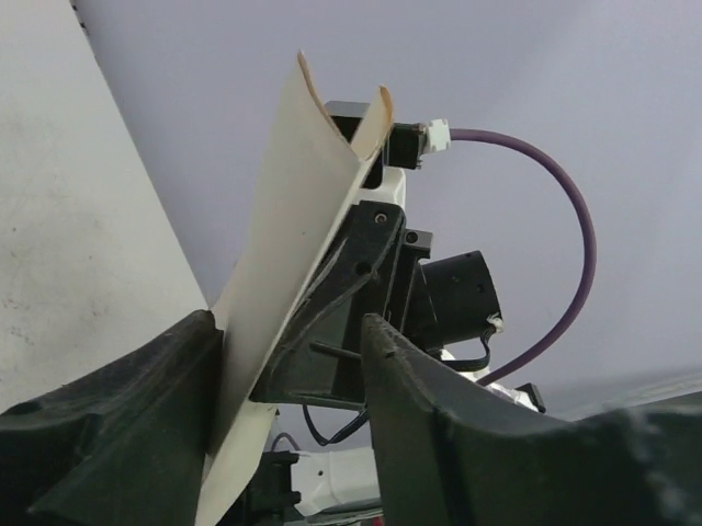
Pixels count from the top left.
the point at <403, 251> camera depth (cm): 25.2
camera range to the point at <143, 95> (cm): 78.8
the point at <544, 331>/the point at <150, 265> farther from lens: point at <544, 331>
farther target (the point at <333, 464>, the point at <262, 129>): point at <262, 129>
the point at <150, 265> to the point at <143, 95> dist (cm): 31.6
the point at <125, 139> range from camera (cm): 73.3
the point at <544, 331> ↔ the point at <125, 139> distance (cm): 79.1
